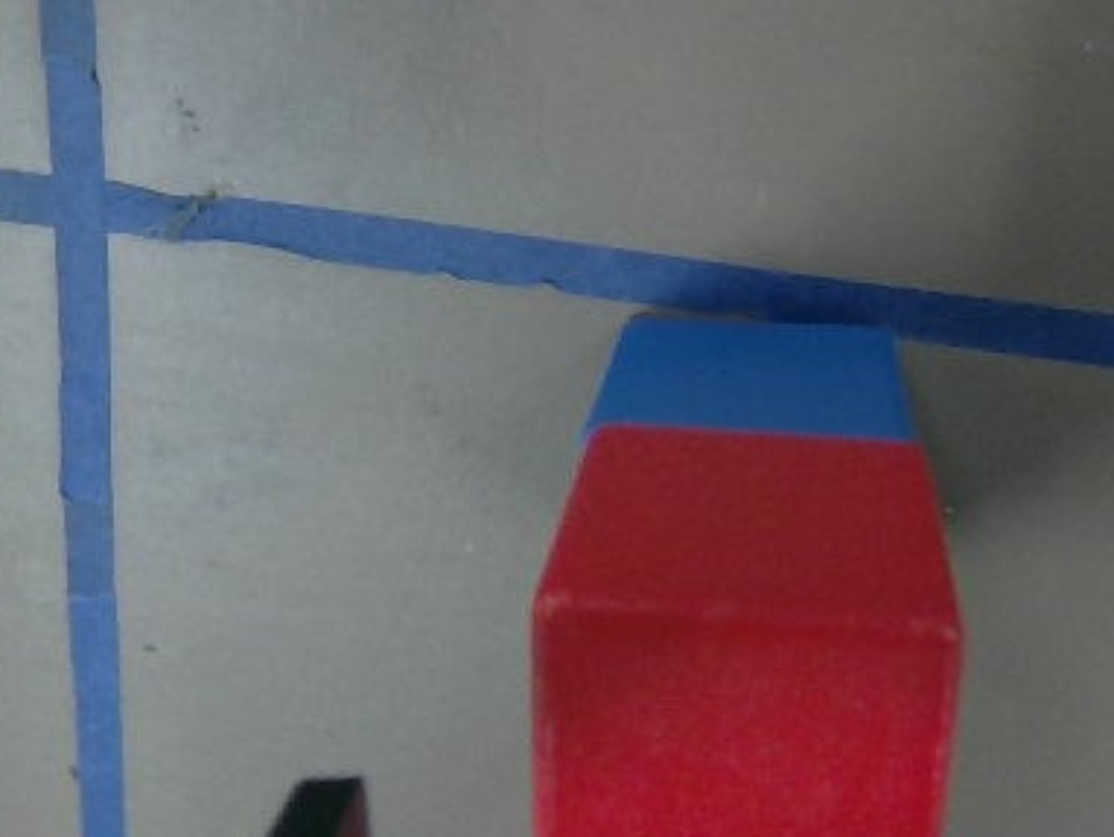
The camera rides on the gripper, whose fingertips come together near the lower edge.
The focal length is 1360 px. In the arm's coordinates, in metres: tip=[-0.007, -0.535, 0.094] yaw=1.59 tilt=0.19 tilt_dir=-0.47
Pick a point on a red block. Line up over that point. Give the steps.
Red block: pixel (745, 608)
Where the gripper would land: (761, 804)
Offset right in the picture: about -0.003 m
Offset up in the picture: about 0.025 m
Picture right, in the arm's axes = (cos(yaw), sin(yaw)) = (cos(1.59), sin(1.59)) = (-0.019, 1.000)
Picture up, in the arm's axes = (-sin(yaw), cos(yaw)) = (-1.000, -0.019)
Move = offset right * picture right + offset up * picture up = -0.003 * (-0.019, 1.000) + 0.025 * (-1.000, -0.019) = (-0.025, -0.003) m
New position = tip + move = (-0.007, -0.535) + (-0.025, -0.003) = (-0.032, -0.538) m
Length of the move = sqrt((-0.025)^2 + (-0.003)^2) = 0.025 m
Already lined up (within 0.02 m)? 0.025 >= 0.02, so no
